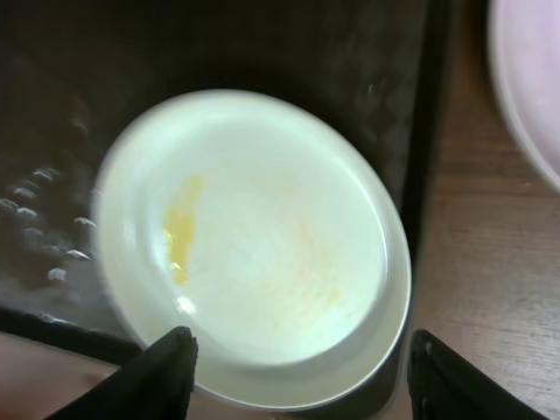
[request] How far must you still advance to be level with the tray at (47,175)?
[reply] The tray at (47,175): 0.172 meters.
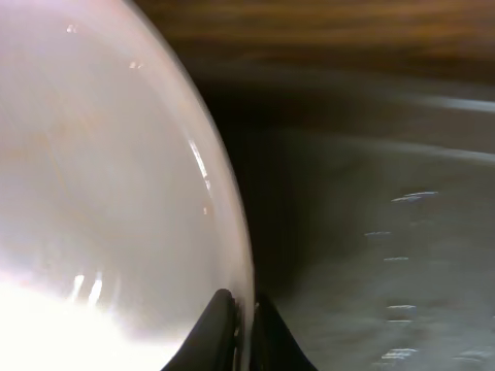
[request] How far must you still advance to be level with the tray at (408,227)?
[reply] The tray at (408,227): 0.014 meters.
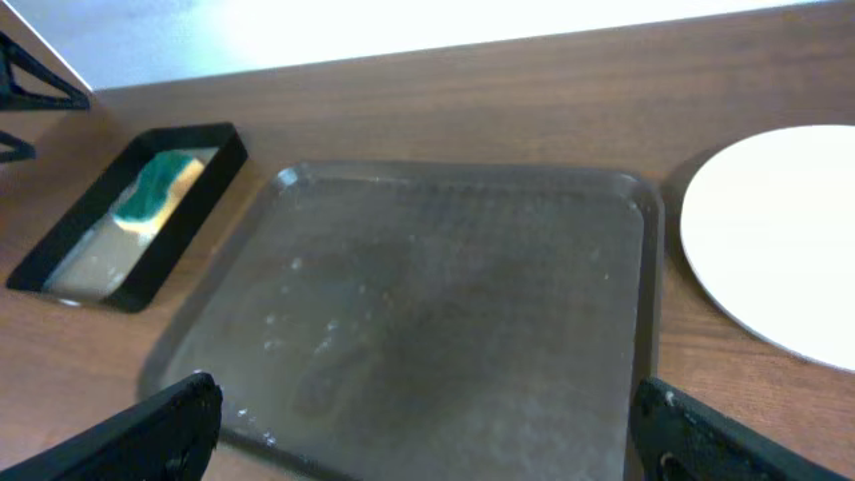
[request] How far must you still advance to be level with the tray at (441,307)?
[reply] The tray at (441,307): 0.227 meters.
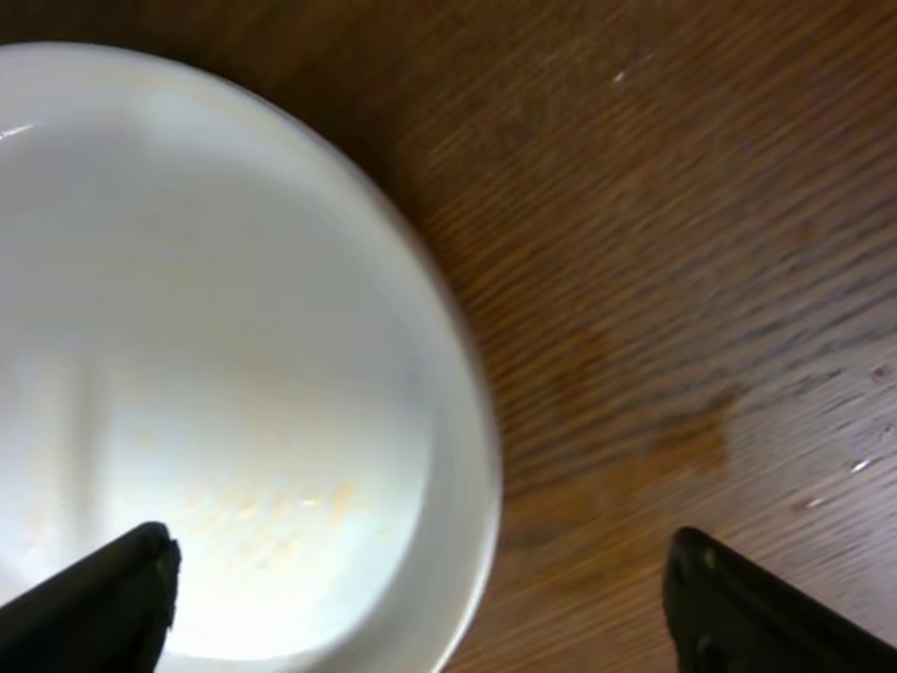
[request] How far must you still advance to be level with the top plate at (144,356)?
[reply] The top plate at (144,356): 0.080 meters.
